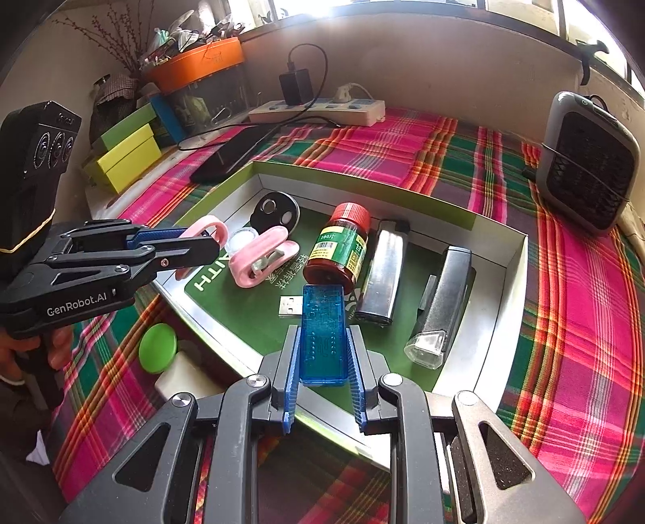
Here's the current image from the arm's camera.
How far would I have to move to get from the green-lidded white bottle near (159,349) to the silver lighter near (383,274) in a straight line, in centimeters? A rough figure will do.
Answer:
14 centimeters
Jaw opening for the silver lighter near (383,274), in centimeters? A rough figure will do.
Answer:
2 centimeters
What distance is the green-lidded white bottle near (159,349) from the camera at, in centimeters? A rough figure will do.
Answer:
12 centimeters
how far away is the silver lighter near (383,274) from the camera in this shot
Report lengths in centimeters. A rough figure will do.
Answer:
15 centimeters
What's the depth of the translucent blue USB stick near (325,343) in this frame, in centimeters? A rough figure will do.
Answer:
12 centimeters
